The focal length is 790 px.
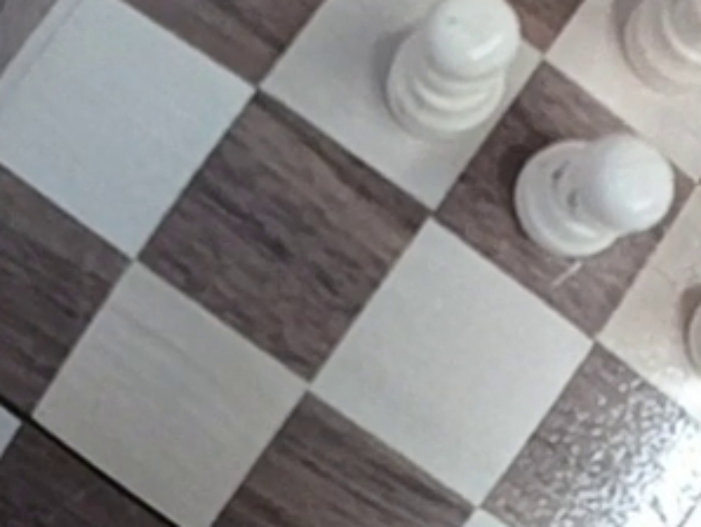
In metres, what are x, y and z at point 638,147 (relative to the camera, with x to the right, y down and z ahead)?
(0.033, -0.014, 0.087)

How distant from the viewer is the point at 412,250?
11.2cm

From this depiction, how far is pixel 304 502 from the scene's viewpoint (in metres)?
0.110

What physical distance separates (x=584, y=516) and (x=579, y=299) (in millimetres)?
33

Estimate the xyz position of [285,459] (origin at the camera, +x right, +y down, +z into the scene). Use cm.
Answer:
(-0.9, 2.8, 11.0)

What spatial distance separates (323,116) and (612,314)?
51mm

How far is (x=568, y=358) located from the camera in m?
0.112

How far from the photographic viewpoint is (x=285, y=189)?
111 mm

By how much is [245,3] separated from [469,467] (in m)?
0.075

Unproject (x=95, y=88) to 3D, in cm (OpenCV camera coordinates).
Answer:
(-3.7, -2.6, 11.0)

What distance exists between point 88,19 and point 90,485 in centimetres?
6.9

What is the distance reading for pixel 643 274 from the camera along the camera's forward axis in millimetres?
114

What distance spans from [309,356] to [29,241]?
0.145 ft

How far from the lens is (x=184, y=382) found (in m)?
0.109

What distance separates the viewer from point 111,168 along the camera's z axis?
110 millimetres

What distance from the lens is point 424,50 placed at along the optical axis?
90 mm

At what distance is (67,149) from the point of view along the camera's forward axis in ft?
0.360

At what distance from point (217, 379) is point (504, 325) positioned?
0.137 ft
